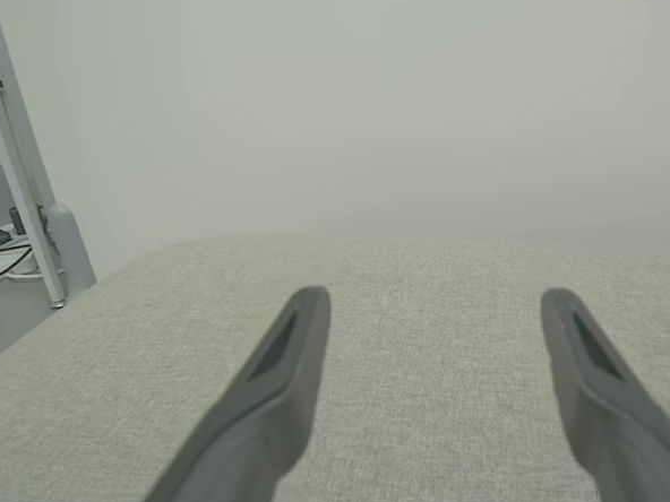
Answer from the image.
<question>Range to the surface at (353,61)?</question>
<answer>around 0.706 metres</answer>
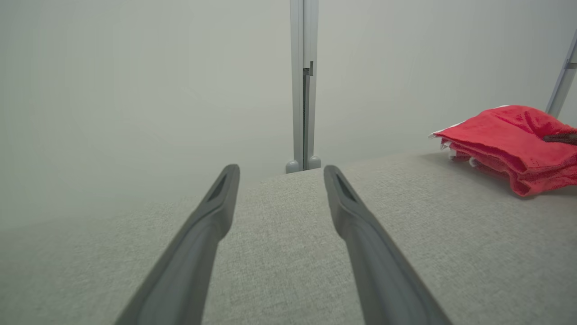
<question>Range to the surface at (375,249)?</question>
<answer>around 0.064 metres</answer>
